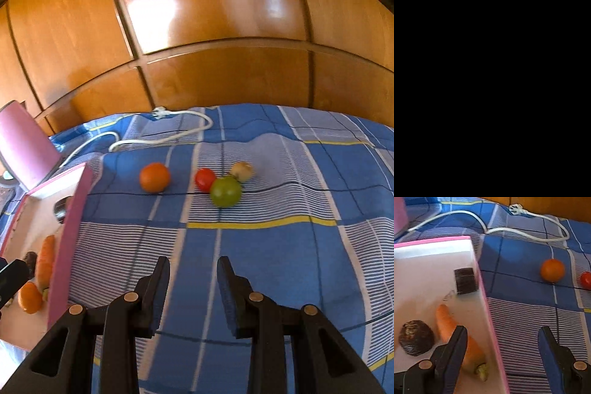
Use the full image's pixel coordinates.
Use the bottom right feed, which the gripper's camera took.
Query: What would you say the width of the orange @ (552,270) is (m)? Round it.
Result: 0.04 metres
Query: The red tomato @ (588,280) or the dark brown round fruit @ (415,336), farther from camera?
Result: The red tomato
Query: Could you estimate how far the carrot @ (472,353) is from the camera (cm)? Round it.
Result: 16 centimetres
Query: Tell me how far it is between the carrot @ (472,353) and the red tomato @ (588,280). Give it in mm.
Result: 212 millimetres
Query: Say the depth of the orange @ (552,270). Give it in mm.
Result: 264 millimetres
